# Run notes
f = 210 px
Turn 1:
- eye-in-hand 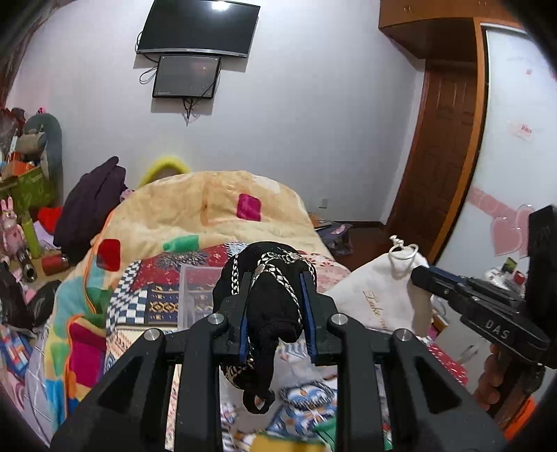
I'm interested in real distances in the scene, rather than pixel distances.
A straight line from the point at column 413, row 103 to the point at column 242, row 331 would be 2.5 meters long.
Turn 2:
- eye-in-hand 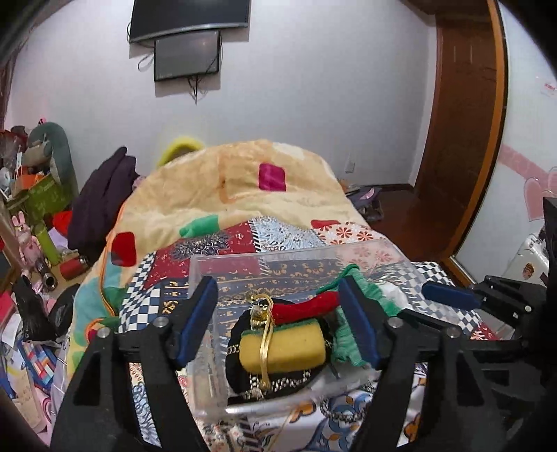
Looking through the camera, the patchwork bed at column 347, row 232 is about 0.5 meters away.
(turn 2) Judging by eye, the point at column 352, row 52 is 1.1 meters from the camera.
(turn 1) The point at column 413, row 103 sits 1.7 meters from the camera.
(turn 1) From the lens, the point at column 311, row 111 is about 1.4 meters away.
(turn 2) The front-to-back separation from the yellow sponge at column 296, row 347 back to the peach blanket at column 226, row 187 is 0.4 meters.
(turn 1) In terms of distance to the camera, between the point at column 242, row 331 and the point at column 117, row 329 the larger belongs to the point at column 117, row 329.
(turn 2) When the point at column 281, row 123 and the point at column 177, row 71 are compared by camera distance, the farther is the point at column 281, row 123.
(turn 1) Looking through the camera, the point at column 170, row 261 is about 0.4 meters away.
